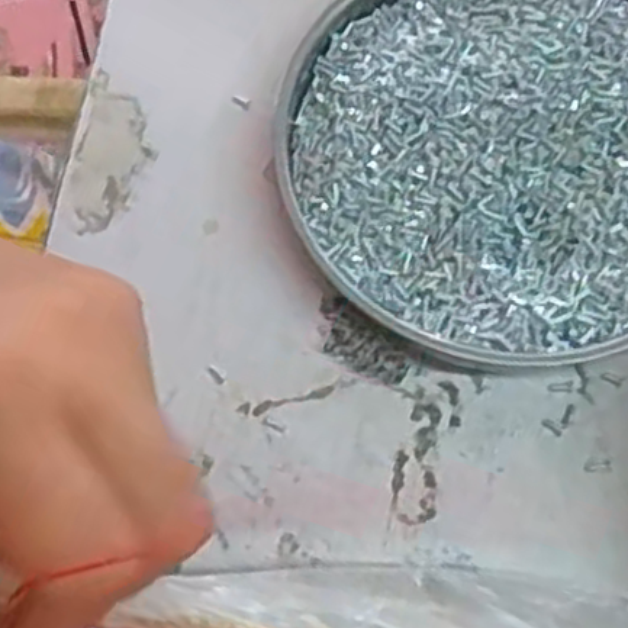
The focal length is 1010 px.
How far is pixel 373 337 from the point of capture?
0.295 metres

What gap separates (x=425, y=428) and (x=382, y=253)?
0.051 metres

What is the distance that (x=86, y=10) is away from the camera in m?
1.109

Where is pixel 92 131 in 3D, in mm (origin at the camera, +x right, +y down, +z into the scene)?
(-71, -59, 321)

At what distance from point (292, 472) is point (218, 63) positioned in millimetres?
138

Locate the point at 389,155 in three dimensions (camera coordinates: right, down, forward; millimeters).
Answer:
(22, -47, 294)

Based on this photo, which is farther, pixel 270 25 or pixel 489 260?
pixel 270 25

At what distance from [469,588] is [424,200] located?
0.359 feet

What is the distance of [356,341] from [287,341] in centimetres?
2.0

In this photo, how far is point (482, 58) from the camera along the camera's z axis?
300mm

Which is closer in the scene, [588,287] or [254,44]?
[588,287]

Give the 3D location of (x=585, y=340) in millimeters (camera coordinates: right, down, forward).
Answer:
(73, 7, 271)

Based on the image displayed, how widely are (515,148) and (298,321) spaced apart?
8.3cm

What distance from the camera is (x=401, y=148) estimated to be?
293mm

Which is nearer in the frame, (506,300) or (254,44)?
(506,300)

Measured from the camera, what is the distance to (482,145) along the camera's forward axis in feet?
0.967

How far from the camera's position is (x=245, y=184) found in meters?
0.313

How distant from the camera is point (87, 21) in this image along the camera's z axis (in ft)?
3.642

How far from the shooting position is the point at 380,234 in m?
0.290

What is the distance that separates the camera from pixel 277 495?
28.3 cm

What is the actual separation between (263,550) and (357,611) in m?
0.042
